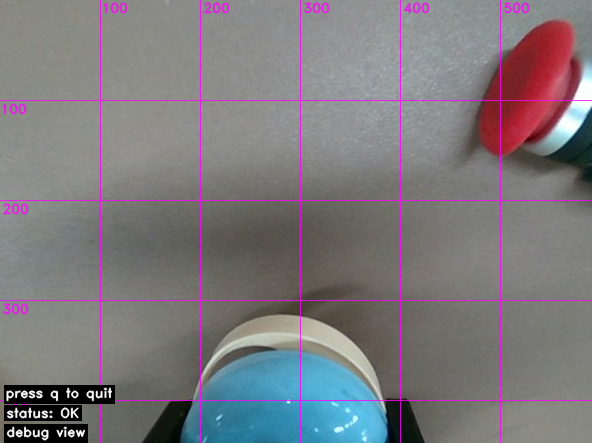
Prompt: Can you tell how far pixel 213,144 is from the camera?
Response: 162 millimetres.

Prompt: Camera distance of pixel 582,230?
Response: 156 millimetres.

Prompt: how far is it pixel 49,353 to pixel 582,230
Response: 187 millimetres.

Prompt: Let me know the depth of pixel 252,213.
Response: 163 millimetres.

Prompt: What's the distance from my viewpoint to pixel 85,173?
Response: 166 millimetres.

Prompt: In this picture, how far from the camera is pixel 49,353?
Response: 175 millimetres.

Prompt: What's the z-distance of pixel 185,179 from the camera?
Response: 164 millimetres.

